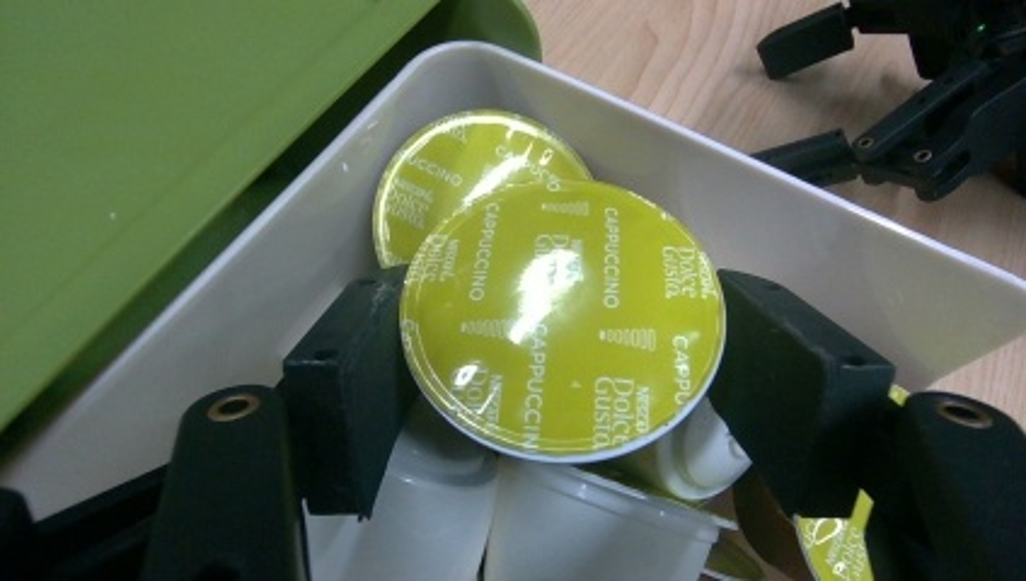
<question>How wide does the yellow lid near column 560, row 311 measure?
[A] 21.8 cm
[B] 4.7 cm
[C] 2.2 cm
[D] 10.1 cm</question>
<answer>[B] 4.7 cm</answer>
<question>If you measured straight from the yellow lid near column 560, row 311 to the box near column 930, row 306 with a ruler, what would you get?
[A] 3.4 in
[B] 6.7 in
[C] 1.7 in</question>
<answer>[A] 3.4 in</answer>
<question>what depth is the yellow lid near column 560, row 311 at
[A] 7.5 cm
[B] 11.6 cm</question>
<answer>[A] 7.5 cm</answer>
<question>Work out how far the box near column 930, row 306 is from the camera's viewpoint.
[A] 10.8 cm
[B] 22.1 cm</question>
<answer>[A] 10.8 cm</answer>
